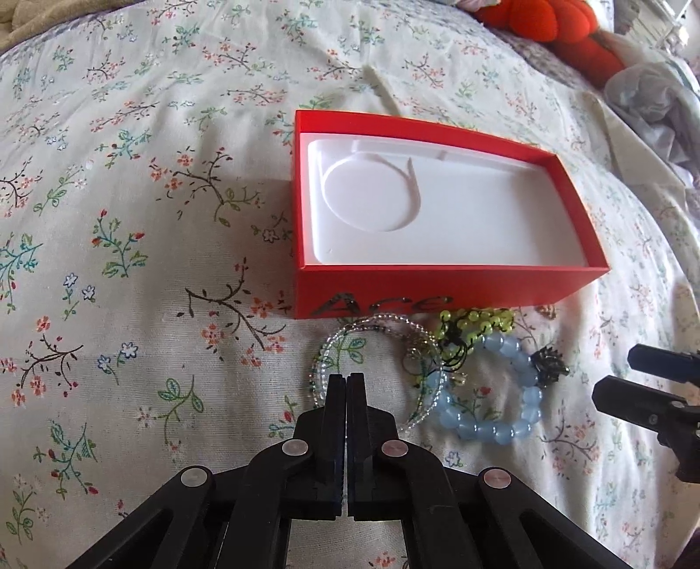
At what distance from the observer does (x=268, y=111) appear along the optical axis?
214 mm

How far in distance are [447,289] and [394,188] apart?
61 millimetres

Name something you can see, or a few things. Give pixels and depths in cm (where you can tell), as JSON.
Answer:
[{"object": "blue bead bracelet", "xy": [489, 430]}, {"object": "dark cluster ring", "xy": [548, 363]}, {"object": "open red box", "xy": [437, 287], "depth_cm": 14.0}, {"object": "clear bead bracelet", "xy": [380, 315]}, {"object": "green bead bracelet", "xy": [476, 319]}]

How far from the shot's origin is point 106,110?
18.3 cm

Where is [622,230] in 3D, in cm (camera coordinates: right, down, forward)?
(32.5, -7.7, 27.5)

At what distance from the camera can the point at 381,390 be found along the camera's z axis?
0.509 feet

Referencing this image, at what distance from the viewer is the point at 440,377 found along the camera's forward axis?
162 millimetres

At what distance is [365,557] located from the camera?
0.113 meters

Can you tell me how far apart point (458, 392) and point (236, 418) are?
0.379 feet

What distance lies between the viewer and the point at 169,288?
0.469ft

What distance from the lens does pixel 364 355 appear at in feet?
0.527

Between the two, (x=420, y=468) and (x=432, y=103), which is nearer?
(x=420, y=468)

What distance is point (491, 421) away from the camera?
157mm

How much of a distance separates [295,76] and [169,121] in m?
0.143

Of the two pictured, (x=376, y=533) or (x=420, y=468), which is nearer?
(x=420, y=468)

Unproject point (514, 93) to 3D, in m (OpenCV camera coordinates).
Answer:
(0.229, -0.284, 0.342)

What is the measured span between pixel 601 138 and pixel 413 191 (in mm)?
486

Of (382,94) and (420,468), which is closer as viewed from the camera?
(420,468)
